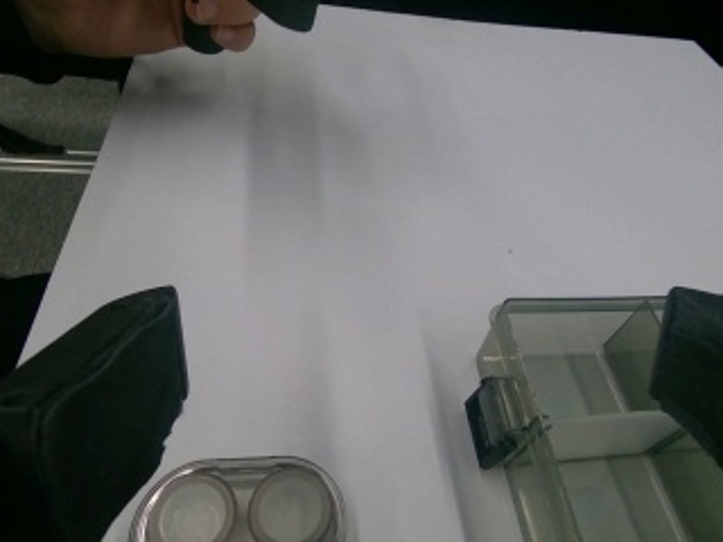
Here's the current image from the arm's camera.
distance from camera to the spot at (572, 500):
0.18 m
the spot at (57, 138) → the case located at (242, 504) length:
1.38 m
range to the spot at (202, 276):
0.23 m
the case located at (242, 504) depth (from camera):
0.16 m
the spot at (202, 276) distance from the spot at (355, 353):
0.08 m
